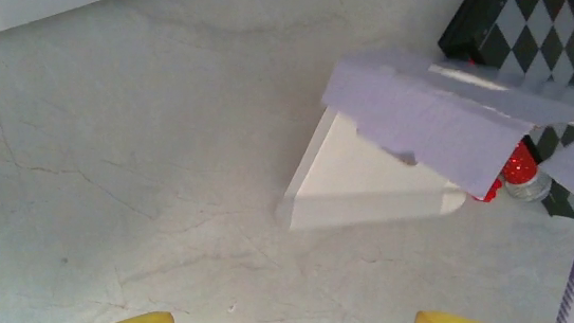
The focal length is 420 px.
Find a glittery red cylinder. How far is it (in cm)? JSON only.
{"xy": [519, 169], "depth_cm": 48.9}
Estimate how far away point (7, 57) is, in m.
0.25
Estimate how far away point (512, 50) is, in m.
0.45
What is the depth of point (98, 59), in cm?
27.3
